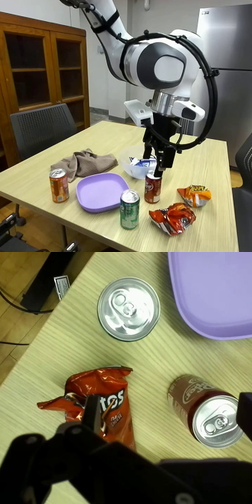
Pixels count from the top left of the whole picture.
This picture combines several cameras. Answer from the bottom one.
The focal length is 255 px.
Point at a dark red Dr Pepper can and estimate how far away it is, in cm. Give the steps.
Pixel: (190, 395)
Edges: (192, 435), (218, 387)
Apparent span = sqrt((218 - 192)**2 + (435 - 387)**2) = 55 px
True span ~ 5.3 cm
Distance from the camera = focal length * true span / apparent span = 255 * 5.3 / 55 = 24.6 cm
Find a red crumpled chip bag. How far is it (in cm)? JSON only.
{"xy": [118, 423], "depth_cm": 30.8}
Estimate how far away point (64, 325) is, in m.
0.322
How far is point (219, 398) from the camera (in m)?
0.241
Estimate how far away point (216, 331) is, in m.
0.322
